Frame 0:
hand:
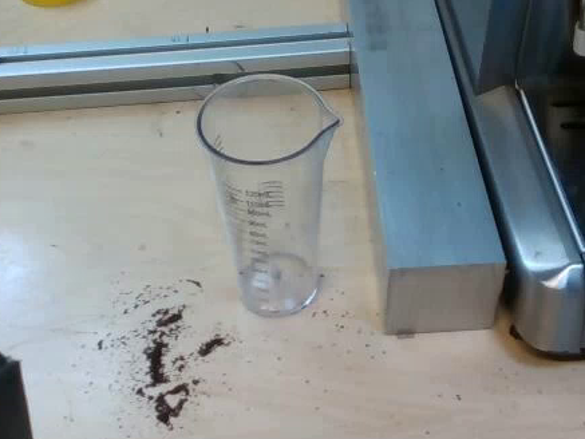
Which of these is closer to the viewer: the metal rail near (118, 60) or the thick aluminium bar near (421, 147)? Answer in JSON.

{"value": "thick aluminium bar"}

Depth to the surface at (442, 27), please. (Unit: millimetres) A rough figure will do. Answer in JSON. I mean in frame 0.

{"value_mm": 465}

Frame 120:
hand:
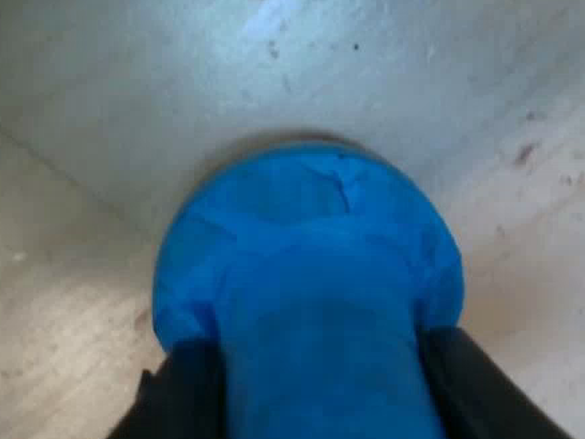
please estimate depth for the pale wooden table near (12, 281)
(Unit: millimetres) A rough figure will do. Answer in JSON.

{"value_mm": 134}

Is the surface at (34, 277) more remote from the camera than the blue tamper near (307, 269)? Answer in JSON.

{"value": true}

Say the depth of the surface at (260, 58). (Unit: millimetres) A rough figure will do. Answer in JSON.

{"value_mm": 130}

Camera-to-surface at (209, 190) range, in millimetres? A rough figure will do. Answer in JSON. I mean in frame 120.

{"value_mm": 124}

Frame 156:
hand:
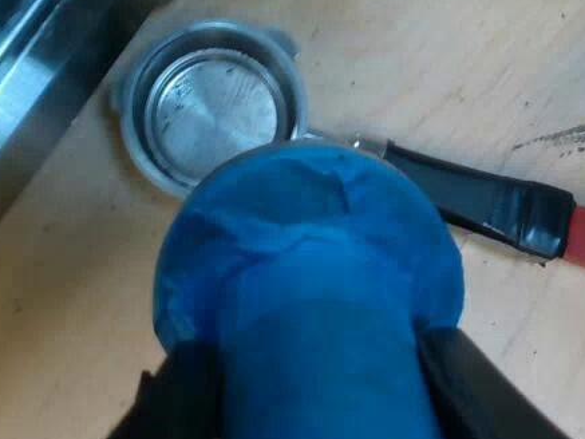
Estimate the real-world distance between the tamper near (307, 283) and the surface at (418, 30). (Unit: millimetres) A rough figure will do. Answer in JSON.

{"value_mm": 228}

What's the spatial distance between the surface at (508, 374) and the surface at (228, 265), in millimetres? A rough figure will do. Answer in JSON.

{"value_mm": 218}

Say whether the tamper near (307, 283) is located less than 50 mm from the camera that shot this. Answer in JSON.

{"value": false}

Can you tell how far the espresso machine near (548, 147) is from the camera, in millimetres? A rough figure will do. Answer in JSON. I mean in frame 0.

{"value_mm": 383}

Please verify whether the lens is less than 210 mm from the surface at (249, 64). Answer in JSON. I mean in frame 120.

{"value": true}

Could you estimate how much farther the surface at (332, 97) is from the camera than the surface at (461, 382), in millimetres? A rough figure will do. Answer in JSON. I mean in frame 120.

{"value_mm": 34}

